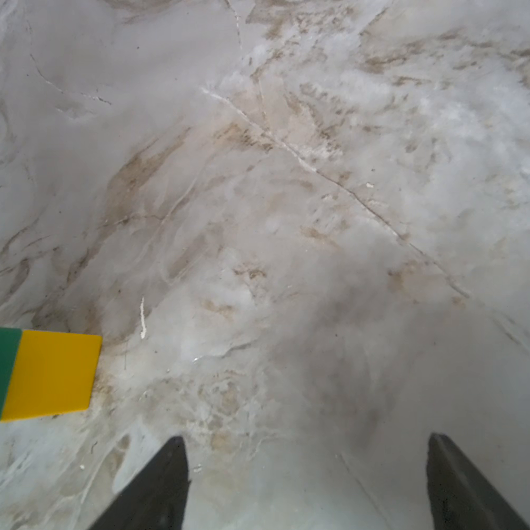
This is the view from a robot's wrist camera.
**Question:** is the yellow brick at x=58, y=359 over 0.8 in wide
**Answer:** Yes

